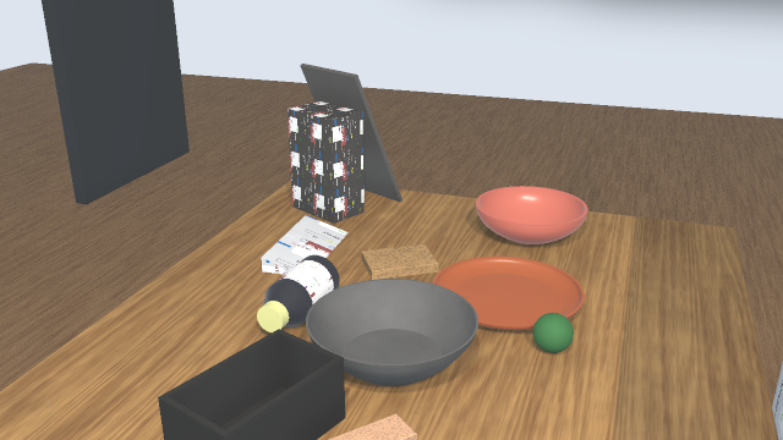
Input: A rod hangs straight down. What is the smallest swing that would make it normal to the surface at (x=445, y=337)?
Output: 44 deg.
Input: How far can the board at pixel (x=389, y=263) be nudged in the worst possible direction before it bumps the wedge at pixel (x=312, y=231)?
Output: 4 centimetres.
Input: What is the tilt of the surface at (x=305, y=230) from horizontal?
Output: 17 deg.
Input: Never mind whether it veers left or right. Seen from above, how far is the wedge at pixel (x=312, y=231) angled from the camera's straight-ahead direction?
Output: 16 deg.
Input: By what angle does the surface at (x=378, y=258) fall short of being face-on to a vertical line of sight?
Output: 0 deg.
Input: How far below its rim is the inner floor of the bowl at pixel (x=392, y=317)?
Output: 4 centimetres.
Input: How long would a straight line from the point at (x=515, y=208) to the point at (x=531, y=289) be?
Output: 21 centimetres.
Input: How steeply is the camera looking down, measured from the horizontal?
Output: 22 deg.
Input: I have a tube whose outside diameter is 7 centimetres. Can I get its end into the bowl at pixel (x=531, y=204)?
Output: Yes.
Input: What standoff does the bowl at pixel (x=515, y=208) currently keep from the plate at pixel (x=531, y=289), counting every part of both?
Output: 4 centimetres.
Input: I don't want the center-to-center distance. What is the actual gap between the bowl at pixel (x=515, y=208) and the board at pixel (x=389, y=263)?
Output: 8 centimetres.
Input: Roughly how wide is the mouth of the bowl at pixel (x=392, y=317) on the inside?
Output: 16 centimetres.
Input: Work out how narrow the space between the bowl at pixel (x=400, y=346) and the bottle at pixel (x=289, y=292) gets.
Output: 3 centimetres.
